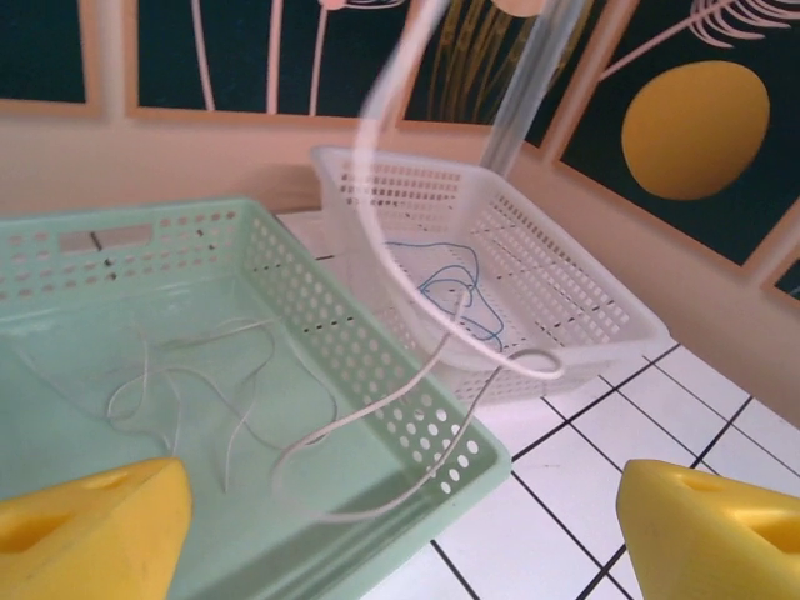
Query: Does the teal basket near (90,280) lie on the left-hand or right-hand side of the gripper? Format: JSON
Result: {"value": "left"}
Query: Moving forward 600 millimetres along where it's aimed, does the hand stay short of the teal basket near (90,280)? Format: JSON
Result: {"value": false}
